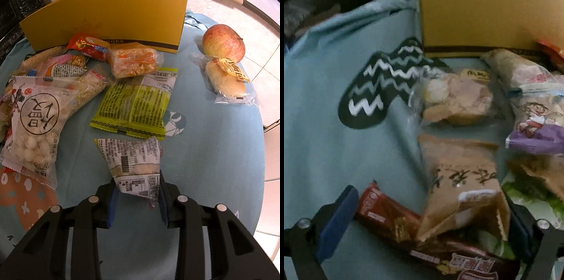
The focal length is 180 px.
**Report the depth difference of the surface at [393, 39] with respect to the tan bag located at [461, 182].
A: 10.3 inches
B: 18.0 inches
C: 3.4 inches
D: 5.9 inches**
D

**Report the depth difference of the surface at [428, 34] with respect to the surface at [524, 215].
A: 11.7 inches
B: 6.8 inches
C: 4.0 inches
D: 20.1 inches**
C

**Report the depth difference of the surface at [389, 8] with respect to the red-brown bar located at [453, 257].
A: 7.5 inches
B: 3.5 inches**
A

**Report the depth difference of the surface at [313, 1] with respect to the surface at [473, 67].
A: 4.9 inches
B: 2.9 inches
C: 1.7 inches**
C

